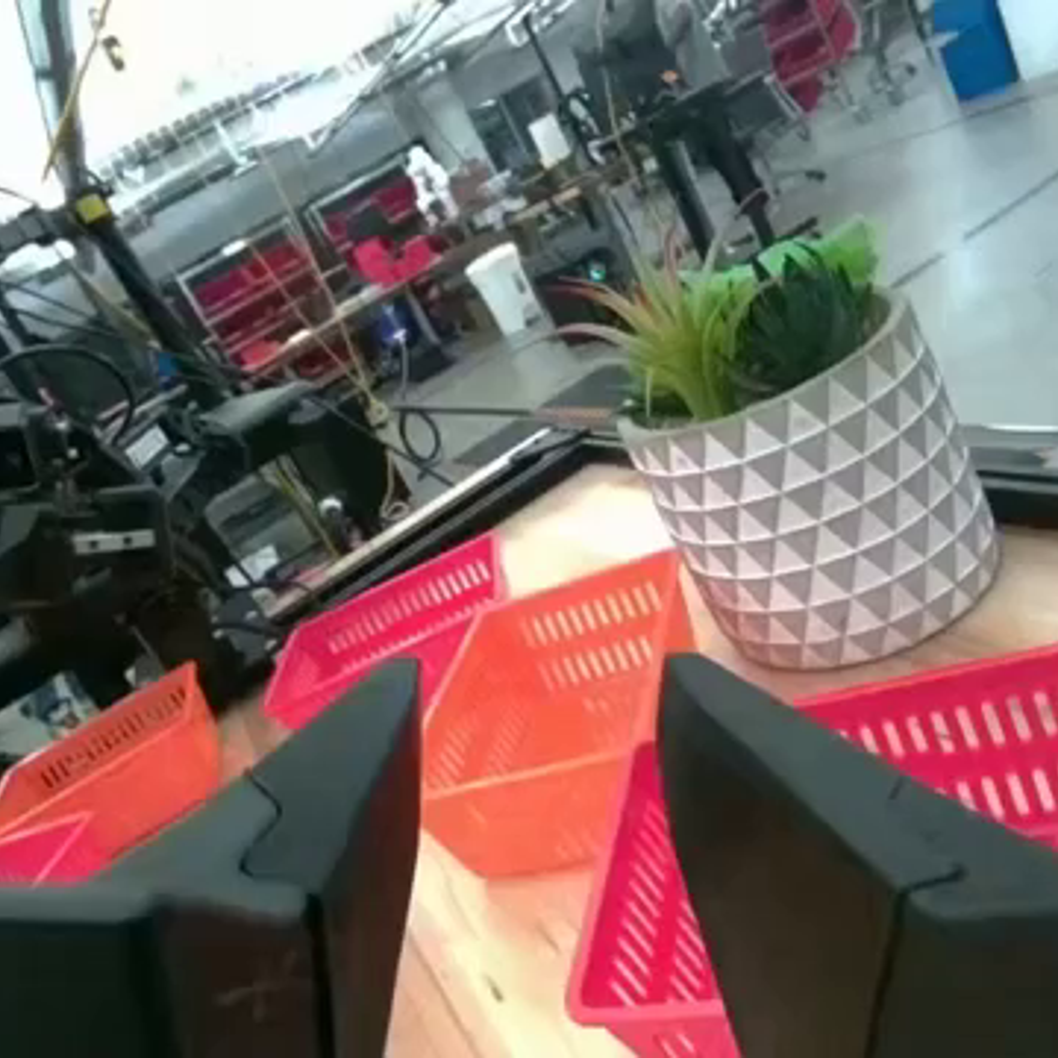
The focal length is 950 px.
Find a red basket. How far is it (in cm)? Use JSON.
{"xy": [327, 645], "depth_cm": 63.9}
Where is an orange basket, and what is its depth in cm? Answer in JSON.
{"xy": [542, 718], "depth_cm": 48.1}
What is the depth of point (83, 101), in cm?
337.2
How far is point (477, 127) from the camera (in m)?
3.771
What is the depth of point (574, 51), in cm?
363.1
